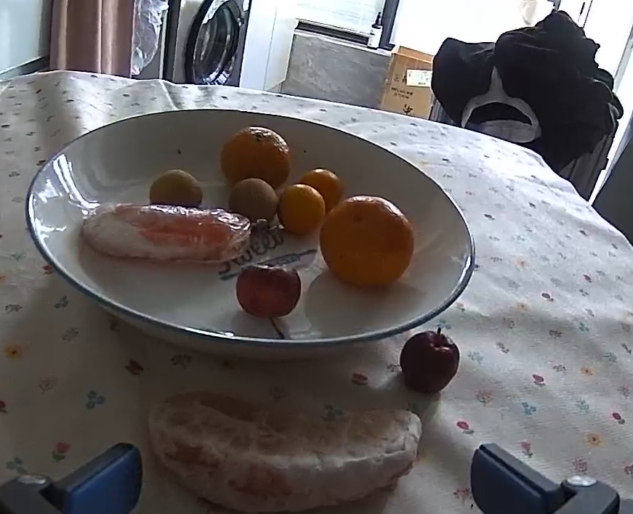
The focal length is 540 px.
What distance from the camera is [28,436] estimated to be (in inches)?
6.08

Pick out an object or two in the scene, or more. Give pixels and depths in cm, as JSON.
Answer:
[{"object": "plate", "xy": [432, 313], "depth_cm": 19.1}]

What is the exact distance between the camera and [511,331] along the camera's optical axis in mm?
257

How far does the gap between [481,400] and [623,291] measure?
0.18 meters

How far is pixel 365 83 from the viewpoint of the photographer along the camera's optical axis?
2.64 meters

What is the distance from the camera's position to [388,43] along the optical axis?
2616 mm

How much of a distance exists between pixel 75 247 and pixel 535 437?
0.21 m

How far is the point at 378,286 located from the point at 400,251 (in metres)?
0.02

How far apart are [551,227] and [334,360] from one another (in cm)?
23.2

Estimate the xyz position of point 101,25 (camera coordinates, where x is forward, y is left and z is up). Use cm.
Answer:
(108.4, 48.1, 54.2)

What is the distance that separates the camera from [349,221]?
238 mm

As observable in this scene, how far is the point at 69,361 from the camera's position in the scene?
18.4 centimetres

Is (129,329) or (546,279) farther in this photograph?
(546,279)

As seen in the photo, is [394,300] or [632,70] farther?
[632,70]

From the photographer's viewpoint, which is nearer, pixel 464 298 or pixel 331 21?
pixel 464 298

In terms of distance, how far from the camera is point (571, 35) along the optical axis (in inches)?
41.98

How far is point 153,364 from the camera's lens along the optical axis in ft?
0.63

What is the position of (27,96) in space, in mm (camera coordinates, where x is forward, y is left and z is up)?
(409, 249, 147)
